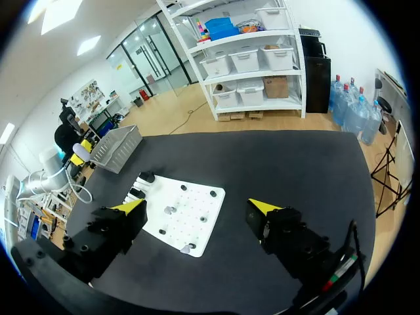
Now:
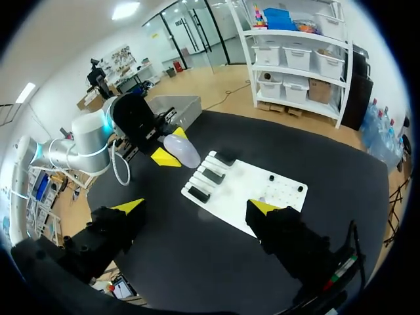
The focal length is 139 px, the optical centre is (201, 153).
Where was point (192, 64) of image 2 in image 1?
[157, 90]
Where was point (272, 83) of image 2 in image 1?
[226, 92]
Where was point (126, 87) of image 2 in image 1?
[97, 123]
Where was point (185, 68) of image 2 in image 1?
[151, 95]
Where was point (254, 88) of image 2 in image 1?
[210, 102]
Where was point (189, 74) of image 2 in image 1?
[155, 101]
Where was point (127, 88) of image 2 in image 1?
[99, 124]
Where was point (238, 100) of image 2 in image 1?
[200, 118]
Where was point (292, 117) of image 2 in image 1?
[254, 120]
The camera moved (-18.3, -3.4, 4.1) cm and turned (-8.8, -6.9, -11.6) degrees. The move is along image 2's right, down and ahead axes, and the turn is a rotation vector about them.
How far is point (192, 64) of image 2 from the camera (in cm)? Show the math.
Same point in image 1: (157, 90)
Lens distortion: too large to triangulate
Estimated depth: about 377.5 cm
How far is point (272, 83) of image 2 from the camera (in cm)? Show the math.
Same point in image 1: (226, 92)
Lens distortion: too large to triangulate
Estimated depth: about 126.0 cm
